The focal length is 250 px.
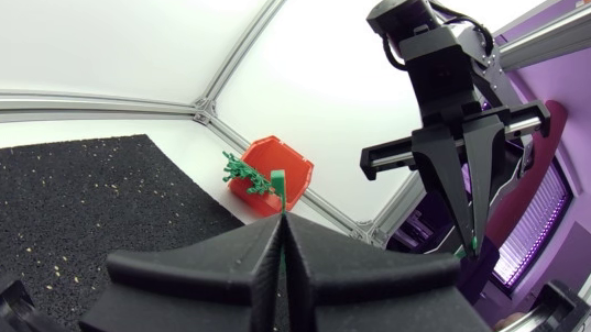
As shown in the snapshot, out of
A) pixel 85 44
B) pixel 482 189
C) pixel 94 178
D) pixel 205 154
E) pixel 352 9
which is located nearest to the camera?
pixel 482 189

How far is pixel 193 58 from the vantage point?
61.8cm

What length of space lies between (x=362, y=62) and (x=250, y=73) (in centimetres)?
37.3

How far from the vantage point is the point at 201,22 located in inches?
21.19

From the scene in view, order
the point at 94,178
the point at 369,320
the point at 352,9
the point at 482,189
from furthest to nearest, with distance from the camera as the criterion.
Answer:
the point at 352,9
the point at 94,178
the point at 482,189
the point at 369,320

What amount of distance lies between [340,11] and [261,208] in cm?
67.0

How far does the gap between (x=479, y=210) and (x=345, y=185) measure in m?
0.69

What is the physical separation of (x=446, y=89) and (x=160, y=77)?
0.63m

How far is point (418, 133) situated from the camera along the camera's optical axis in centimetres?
16.6

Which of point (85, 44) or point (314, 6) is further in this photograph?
point (314, 6)

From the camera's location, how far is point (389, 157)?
0.630 feet

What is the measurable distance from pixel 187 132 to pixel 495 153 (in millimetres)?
685

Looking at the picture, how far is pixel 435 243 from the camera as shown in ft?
2.85

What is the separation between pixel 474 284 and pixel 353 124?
0.97m

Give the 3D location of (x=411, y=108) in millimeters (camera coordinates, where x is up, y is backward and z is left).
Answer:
(179, -723, -371)

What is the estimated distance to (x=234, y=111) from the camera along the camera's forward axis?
817 millimetres

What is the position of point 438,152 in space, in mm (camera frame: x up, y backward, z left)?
(8, -142, -92)

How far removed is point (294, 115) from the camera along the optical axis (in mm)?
787

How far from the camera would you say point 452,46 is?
12.1 cm

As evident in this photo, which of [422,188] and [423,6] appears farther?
[422,188]

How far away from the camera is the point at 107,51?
13.56 inches

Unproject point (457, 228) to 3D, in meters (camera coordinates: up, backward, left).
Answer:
(-0.036, -0.118, -0.092)
